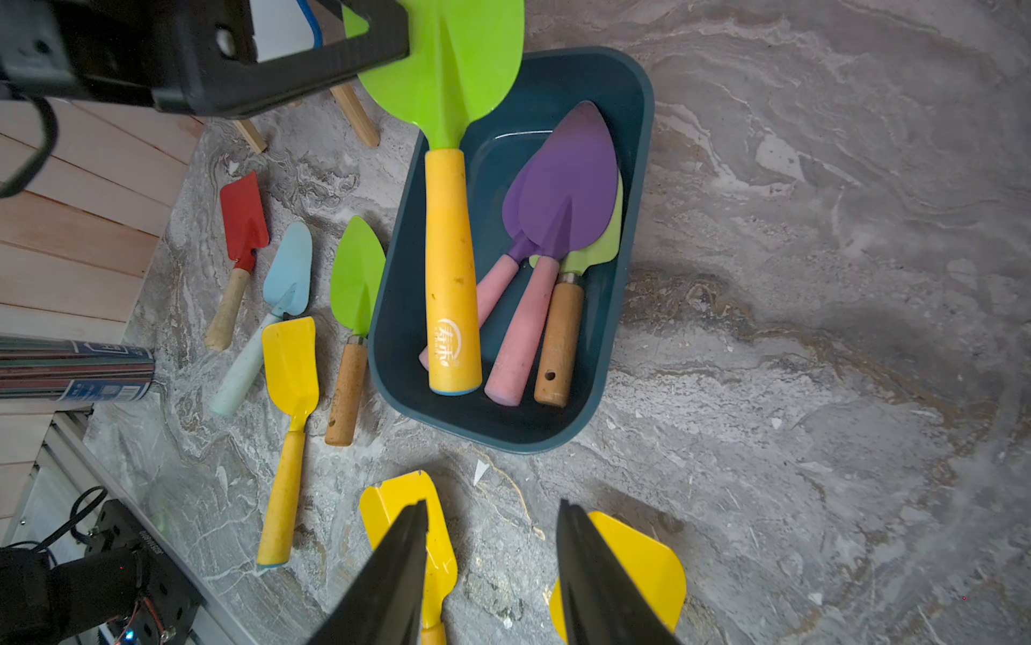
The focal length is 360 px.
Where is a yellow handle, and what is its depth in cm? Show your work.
Pixel: (452, 323)
Edge pixels: (425, 272), (474, 270)
Span in the image = sqrt((474 - 425)^2 + (272 - 270)^2) = 49 px
Real span ≈ 2.1 cm
Depth = focal length * real span / span in the image = 360 * 2.1 / 49 = 15.4 cm
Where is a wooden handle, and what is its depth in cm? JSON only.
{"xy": [356, 352], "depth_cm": 32.1}
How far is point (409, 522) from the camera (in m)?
0.084
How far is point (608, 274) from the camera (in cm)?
26.6
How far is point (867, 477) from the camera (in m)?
0.199
